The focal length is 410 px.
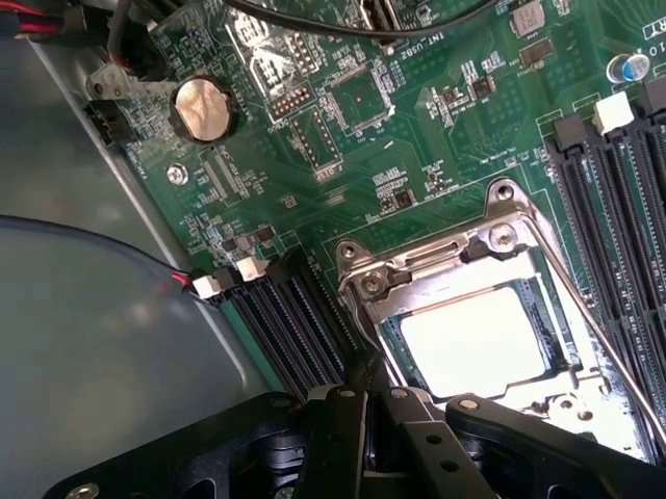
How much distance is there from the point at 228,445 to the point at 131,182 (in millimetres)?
112

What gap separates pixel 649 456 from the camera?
156 millimetres

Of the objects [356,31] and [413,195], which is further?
[413,195]

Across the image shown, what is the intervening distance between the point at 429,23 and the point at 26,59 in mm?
130

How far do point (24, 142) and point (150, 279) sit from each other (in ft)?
0.189

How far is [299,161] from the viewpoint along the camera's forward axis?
143mm

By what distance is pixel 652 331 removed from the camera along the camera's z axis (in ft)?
0.442

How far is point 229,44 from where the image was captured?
0.132 meters

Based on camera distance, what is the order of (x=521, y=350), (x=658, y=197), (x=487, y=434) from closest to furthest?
(x=487, y=434)
(x=658, y=197)
(x=521, y=350)

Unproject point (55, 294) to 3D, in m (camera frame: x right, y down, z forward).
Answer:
(-0.080, 0.012, 0.117)

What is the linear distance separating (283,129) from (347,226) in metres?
0.040

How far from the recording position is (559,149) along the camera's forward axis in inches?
4.40

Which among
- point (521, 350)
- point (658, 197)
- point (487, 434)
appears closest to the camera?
point (487, 434)

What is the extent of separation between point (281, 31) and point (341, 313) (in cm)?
10.2

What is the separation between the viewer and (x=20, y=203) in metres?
0.116

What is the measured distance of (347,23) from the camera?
122mm

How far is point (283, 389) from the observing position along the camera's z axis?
0.604ft

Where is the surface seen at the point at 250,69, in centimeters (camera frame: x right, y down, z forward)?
(-2.7, -6.1, 13.4)

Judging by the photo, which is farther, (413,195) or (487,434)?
(413,195)

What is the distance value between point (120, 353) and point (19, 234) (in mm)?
45

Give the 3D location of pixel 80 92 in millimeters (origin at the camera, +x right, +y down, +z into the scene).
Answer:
(-91, -59, 147)

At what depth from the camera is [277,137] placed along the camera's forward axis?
14.1 cm
